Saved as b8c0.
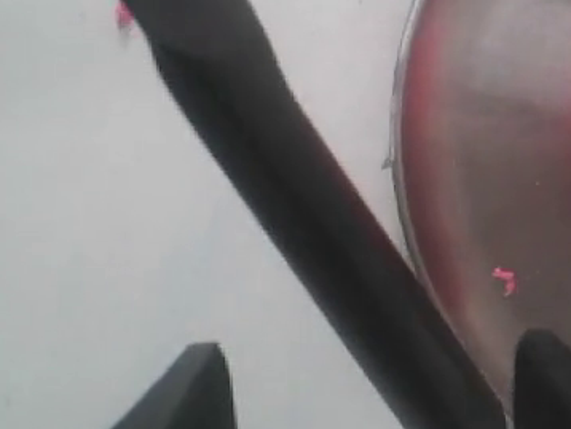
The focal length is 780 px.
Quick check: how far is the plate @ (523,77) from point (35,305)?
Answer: 178 millimeters
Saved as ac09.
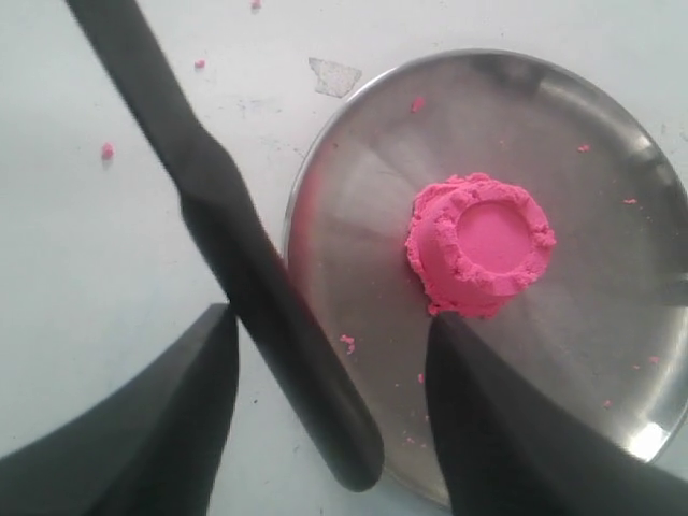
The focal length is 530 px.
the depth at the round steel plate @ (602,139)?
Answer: 316 millimeters
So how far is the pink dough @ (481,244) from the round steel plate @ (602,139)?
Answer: 123 millimeters
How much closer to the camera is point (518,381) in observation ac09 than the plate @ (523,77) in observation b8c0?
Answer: 172 millimeters
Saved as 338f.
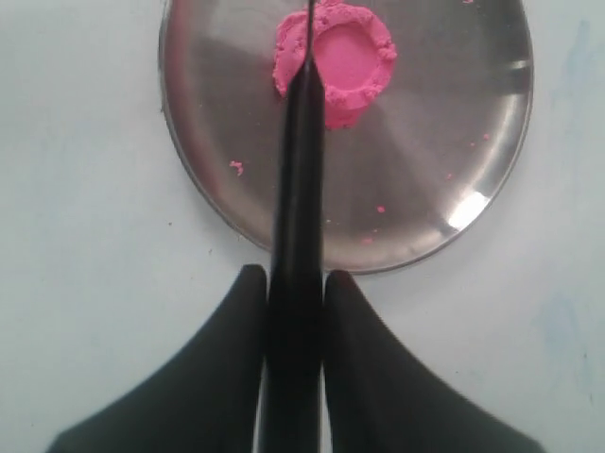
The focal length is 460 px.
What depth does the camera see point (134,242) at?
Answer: 278 millimeters
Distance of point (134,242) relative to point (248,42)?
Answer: 138 millimeters
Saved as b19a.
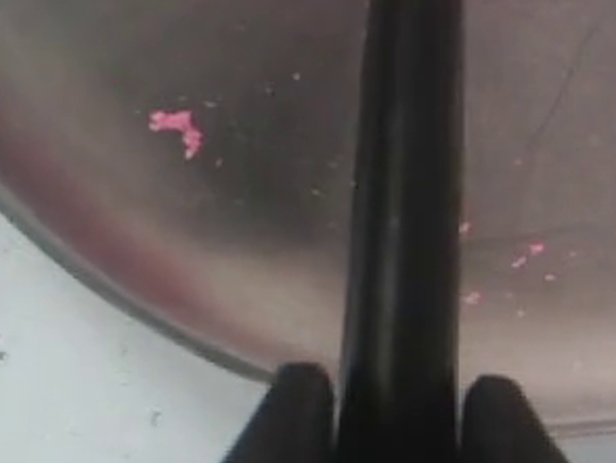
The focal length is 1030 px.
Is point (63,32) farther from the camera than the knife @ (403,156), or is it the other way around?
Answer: point (63,32)
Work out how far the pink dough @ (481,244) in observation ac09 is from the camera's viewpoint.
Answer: 255 millimeters
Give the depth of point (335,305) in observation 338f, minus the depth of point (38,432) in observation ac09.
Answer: -141 millimeters
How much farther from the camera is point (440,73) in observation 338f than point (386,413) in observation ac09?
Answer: 61 millimeters
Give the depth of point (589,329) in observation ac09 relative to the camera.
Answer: 290 millimeters
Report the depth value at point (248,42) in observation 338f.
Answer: 284 millimeters
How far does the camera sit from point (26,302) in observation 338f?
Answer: 265 millimeters
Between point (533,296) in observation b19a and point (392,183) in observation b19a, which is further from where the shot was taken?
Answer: point (533,296) in observation b19a
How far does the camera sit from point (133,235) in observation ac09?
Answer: 266 millimeters
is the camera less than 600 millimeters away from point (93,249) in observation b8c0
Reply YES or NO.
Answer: YES
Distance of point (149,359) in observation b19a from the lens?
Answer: 193 millimeters
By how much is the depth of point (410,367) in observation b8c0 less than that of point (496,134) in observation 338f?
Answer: 212 millimeters
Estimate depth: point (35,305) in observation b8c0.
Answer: 264 millimeters
